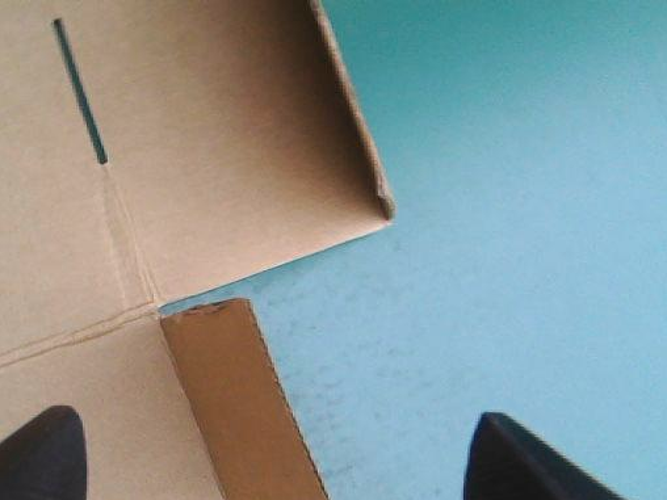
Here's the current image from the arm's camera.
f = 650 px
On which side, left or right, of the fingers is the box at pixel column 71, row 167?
left

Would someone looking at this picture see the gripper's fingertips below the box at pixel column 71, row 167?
yes

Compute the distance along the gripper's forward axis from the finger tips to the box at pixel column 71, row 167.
16 cm

